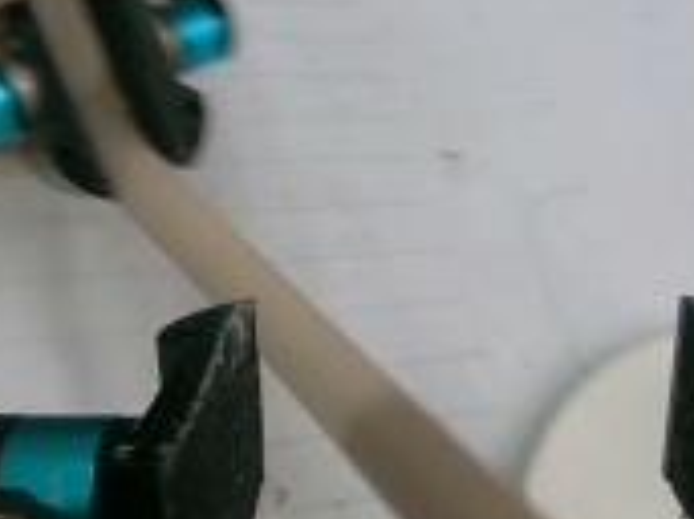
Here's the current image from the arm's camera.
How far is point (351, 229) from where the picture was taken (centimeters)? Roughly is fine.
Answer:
I'd estimate 29 cm.
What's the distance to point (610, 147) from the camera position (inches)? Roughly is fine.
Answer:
Point (610, 147) sits about 14 in away.
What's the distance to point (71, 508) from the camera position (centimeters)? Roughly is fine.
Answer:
Maybe 7 cm.
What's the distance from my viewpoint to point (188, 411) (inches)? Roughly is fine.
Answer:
Maybe 3 in.
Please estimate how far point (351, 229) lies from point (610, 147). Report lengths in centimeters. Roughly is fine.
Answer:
12 cm
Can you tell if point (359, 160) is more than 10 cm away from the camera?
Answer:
Yes
